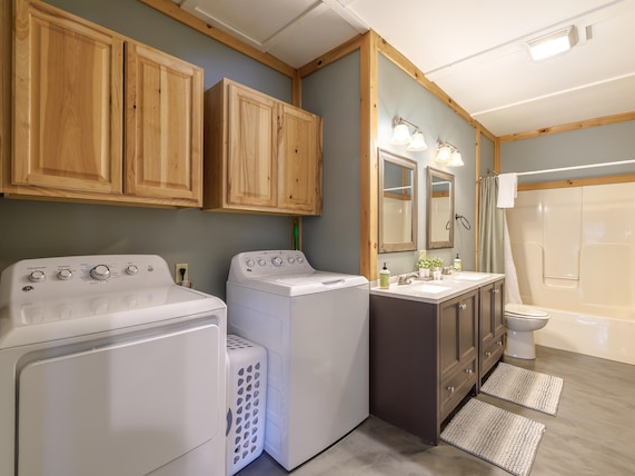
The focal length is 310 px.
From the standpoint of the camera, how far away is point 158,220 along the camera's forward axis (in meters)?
1.78

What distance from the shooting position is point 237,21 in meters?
1.96

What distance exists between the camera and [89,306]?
113 centimetres

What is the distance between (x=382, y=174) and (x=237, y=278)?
122 centimetres

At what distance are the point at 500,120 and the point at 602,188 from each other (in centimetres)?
138

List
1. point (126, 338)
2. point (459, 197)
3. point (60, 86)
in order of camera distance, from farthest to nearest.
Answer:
point (459, 197) > point (60, 86) > point (126, 338)

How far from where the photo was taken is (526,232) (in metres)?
4.00

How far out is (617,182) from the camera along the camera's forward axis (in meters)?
3.40

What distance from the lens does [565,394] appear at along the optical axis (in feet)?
7.41

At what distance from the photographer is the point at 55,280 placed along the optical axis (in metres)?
1.32

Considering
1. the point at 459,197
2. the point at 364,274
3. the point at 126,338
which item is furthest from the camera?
the point at 459,197

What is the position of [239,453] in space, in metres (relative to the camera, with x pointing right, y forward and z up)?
(-0.39, 1.54, -1.07)

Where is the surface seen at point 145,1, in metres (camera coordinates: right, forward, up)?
(-0.94, 1.71, 1.30)

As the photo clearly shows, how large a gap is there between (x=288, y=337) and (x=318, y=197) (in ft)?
3.64

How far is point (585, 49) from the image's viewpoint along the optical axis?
7.43ft

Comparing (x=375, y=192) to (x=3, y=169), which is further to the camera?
(x=375, y=192)

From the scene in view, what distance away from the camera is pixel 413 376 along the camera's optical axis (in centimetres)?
179

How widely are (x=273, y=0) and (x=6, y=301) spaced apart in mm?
1966

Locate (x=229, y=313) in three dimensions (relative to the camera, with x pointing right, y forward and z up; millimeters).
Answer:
(-554, 1964, -475)

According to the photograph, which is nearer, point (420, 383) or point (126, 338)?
point (126, 338)

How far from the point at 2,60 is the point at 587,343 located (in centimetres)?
457

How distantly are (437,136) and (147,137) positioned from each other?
8.03 ft

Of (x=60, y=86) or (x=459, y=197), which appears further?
(x=459, y=197)
